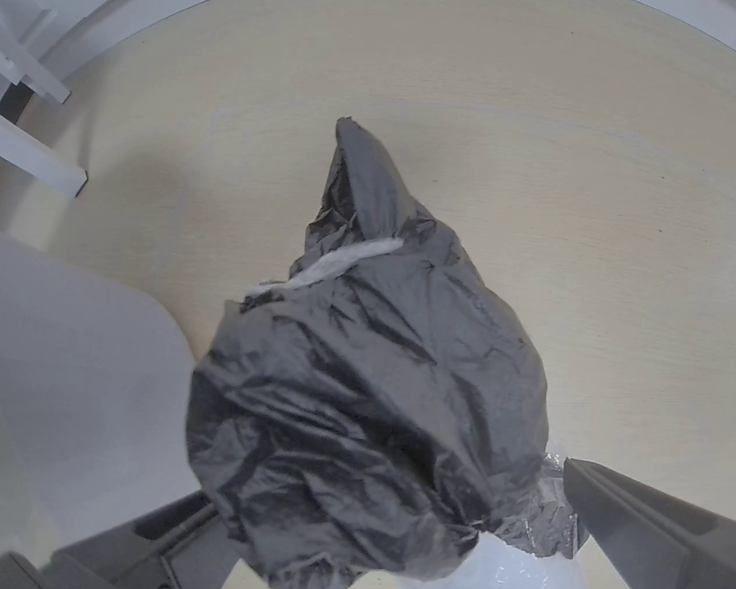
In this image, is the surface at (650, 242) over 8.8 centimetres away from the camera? yes
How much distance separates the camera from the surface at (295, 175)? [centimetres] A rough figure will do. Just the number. 19
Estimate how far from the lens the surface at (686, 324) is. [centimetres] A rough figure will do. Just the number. 12
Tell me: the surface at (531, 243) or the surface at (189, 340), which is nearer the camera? surface at (531, 243)
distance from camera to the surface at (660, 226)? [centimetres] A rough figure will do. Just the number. 13
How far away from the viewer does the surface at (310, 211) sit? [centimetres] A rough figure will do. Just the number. 18
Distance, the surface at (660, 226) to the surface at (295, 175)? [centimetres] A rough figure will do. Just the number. 24
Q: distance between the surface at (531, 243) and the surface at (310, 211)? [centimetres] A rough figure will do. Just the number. 13
